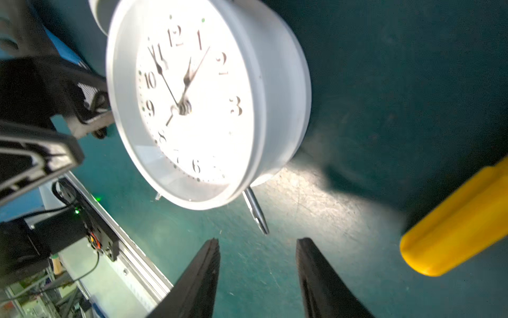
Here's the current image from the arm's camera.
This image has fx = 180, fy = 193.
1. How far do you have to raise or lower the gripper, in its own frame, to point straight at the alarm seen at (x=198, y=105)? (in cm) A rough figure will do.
Go 7 centimeters up.
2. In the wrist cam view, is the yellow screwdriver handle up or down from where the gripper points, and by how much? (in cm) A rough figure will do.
I'd say 2 centimeters up.
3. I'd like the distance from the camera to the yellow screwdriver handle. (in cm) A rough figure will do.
Looks like 8 centimeters.
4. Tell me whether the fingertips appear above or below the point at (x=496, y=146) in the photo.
In the photo, the fingertips are below the point at (x=496, y=146).
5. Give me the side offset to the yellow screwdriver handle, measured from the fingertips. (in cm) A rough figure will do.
I'd say 9 centimeters right.
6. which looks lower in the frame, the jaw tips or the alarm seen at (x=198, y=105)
The jaw tips are lower in the frame.
